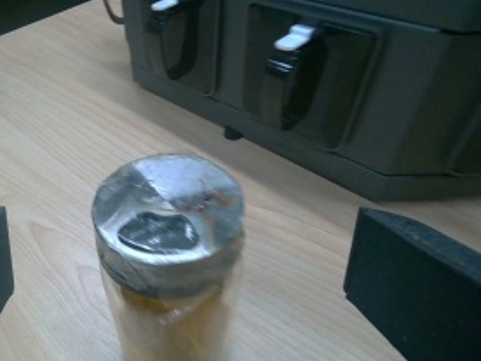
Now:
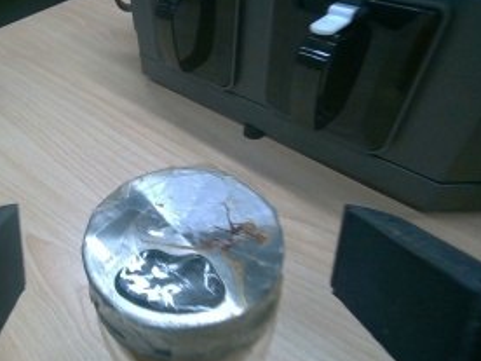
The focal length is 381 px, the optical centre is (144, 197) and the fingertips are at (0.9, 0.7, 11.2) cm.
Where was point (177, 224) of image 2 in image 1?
[165, 194]
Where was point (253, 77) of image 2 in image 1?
[231, 85]
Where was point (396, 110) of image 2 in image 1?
[347, 115]
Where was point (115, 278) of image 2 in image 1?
[118, 231]
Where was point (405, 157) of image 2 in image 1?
[357, 154]
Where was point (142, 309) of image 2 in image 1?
[138, 252]
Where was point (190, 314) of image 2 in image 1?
[174, 254]
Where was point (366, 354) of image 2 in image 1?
[323, 317]
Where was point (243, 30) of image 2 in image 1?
[221, 44]
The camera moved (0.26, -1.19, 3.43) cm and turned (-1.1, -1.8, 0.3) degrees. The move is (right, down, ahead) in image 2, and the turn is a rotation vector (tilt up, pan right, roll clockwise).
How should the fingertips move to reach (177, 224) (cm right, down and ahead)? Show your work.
In image 1: (165, 194)
Lens distortion: small
Without the rotation = (165, 194) rotated by (1.1, 1.8, -0.3) degrees = (177, 187)
Disparity in y = 187 - 224 = -37 px
Pixels from centre = 187 - 197 = -10 px
Depth = (focal length × move down - pixels from centre × move ahead) / disparity = (381 × (-1.19) - (-10) × 3.43) / (-37) = (-453.39 - (-34.3)) / (-37) = -419.09 / (-37) = 11.3 cm
Right of the camera = (x - centre x) × depth / focal length = (177 - 144) × 11.3 / 381 = 1.0 cm
Down from the camera = (y - centre y) × depth / focal length = (224 - 197) × 11.3 / 381 = 0.8 cm
Offset = (right, down, depth) - fingertips = (1.0, 0.8, 11.3) - (0.9, 0.7, 11.2) = (0.1, 0.1, 0.1) cm
Between the fingers? yes
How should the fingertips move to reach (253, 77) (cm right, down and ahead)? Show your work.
In image 1: (231, 85)
Lens distortion: small
Without the rotation = (231, 85) rotated by (1.1, 1.8, -0.3) degrees = (244, 76)
Disparity in x = 244 - 253 = -9 px, too small to triangulate
Depth ≈ 27.6 cm
Right of the camera = (x - centre x) × depth / focal length = (253 - 144) × 27.6 / 381 = 7.9 cm
Down from the camera = (y - centre y) × depth / focal length = (77 - 197) × 27.6 / 381 = -8.7 cm
Offset = (right, down, depth) - fingertips = (7.9, -8.7, 27.6) - (0.9, 0.7, 11.2) = (7.0, -9.4, 16.4) cm
Between the fingers? no
